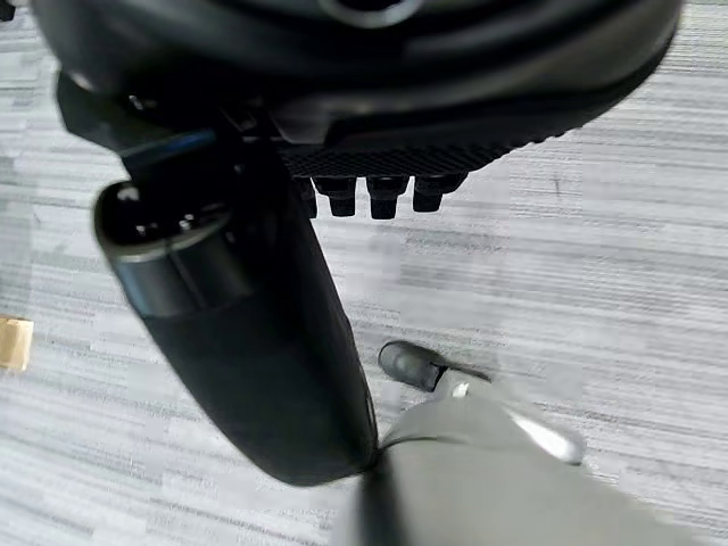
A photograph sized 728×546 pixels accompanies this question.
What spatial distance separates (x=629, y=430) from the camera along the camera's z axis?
0.54 meters

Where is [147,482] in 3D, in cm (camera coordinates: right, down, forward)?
(-42.8, 39.9, 67.6)

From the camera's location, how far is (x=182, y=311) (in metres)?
0.05

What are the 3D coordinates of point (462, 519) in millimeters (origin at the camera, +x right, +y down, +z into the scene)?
(39, 93, 133)

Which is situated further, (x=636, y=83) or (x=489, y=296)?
(x=489, y=296)

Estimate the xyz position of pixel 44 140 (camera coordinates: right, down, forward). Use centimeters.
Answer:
(-76.6, -34.0, 81.7)

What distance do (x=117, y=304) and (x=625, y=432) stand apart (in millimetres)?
977

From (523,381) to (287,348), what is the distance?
1.982 ft

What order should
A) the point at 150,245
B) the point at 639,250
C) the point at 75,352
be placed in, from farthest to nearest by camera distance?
the point at 75,352, the point at 639,250, the point at 150,245

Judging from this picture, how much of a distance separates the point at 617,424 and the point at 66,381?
106.4 cm

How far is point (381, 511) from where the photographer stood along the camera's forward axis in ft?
0.45

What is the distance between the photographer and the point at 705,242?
53.6cm

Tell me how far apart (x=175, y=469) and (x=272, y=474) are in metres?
0.74

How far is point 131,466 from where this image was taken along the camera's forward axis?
686 millimetres

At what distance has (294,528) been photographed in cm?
62.2

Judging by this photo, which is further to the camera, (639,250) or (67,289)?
(67,289)

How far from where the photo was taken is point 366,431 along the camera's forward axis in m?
0.09

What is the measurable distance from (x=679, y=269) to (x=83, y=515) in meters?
1.20

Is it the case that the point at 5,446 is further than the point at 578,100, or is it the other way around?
the point at 5,446

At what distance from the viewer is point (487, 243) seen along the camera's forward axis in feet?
1.96

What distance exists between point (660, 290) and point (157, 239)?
2.325ft

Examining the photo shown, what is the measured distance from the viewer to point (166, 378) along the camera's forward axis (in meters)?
0.69

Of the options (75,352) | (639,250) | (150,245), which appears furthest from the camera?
(75,352)
